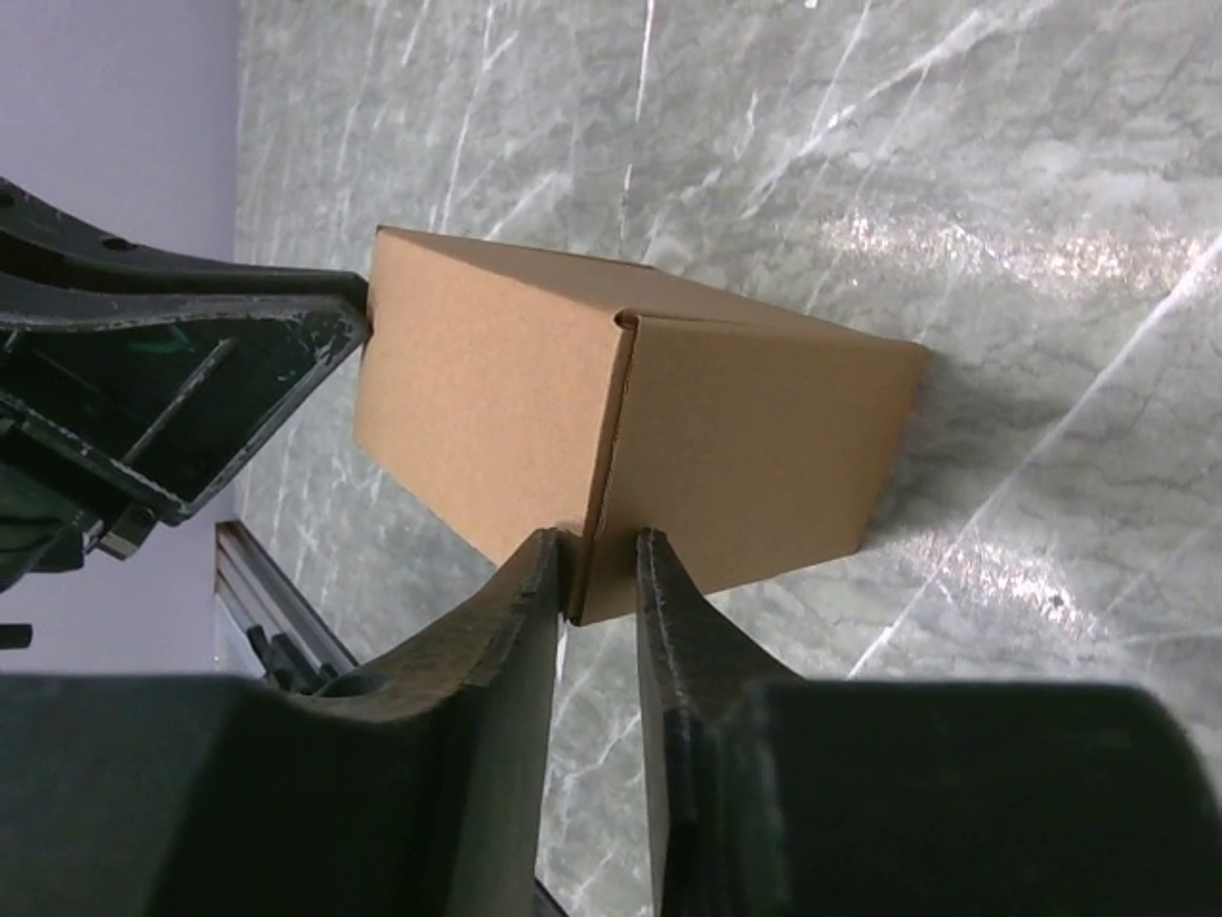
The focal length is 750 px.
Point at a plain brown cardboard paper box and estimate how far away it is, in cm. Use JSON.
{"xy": [600, 400], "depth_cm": 13.1}
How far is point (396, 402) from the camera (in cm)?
19.7
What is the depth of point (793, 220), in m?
0.220
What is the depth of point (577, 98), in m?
0.290
